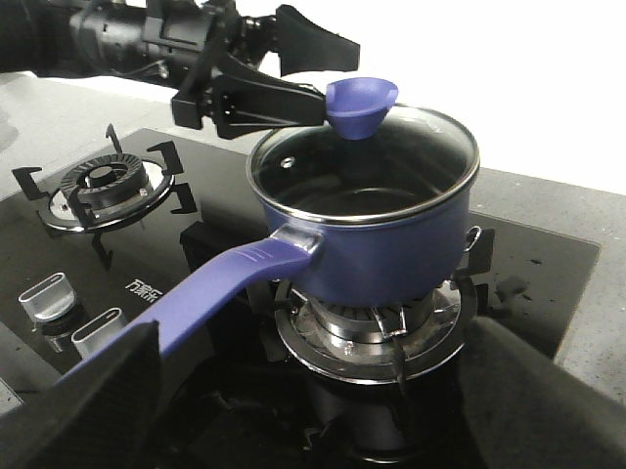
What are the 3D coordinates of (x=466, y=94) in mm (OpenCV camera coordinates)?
(180, -149, 560)

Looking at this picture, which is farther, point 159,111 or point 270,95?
point 159,111

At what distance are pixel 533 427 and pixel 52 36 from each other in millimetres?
386

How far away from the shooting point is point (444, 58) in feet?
1.81

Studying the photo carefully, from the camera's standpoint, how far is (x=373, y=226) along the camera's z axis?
307 millimetres

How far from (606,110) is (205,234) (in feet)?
1.47

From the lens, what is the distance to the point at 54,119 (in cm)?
94.3

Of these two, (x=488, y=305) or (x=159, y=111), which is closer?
(x=488, y=305)

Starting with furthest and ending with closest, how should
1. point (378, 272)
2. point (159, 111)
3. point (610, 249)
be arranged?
point (159, 111) → point (610, 249) → point (378, 272)

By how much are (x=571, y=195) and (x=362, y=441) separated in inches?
14.71

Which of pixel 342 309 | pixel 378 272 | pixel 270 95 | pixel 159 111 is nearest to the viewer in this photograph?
pixel 270 95

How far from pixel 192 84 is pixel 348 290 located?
174 mm

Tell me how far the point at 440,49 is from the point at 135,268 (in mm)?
423

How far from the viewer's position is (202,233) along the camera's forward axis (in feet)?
1.91

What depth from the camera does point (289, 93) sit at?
29.4cm

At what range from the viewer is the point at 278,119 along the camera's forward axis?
30.5cm

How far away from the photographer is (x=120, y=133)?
85.4 cm

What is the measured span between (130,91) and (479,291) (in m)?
0.85

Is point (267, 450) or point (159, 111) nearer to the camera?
point (267, 450)

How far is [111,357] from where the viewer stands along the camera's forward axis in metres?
0.12

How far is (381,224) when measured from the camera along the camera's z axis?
30.8cm

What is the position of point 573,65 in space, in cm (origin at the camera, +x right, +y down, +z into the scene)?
(26.0, -15.5, 47.9)

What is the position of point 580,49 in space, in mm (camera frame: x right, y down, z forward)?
(260, -167, 468)
